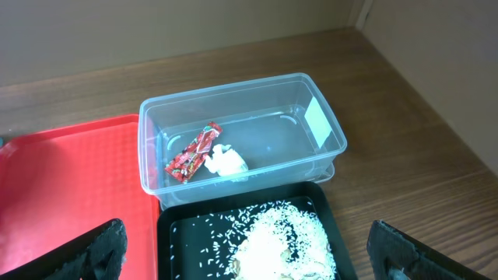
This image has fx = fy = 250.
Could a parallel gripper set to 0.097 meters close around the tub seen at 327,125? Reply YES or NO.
NO

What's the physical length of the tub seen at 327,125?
around 0.316 meters

